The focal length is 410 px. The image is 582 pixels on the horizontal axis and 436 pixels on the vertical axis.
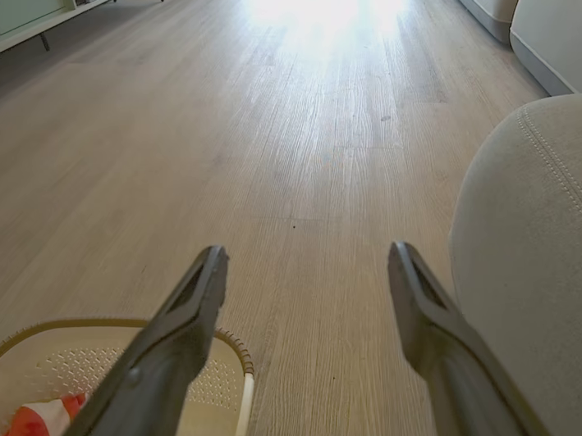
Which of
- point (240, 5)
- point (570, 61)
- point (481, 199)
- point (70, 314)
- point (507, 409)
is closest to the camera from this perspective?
point (507, 409)

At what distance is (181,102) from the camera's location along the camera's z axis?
1308mm

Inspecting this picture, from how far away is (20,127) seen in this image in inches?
48.12

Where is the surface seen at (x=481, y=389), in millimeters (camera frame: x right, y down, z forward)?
(32, 29, 69)

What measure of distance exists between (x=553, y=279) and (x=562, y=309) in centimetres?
2.5

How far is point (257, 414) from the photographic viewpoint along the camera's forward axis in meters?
0.547

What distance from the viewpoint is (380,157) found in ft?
3.277

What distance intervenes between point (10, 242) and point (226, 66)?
3.265 ft

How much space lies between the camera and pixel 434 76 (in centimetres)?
138.4

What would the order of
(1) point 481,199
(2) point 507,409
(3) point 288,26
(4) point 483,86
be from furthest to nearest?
(3) point 288,26 → (4) point 483,86 → (1) point 481,199 → (2) point 507,409

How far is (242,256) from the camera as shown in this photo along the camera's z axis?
0.764 metres

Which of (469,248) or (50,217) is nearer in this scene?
(469,248)

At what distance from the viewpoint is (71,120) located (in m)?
1.243

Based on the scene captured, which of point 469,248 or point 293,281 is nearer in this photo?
point 469,248

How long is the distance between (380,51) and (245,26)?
74.5 centimetres

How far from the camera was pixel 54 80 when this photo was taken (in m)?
1.501

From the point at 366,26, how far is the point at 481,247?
1735 mm

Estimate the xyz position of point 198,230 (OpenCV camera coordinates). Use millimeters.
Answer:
(-186, 25, 827)

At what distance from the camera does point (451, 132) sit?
107.8 cm

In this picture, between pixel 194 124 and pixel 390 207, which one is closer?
pixel 390 207

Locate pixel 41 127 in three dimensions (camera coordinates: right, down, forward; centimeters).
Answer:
(-74.4, -27.1, 120.8)

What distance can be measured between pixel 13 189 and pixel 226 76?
79.1 cm

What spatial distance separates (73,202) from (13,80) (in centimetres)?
94.9
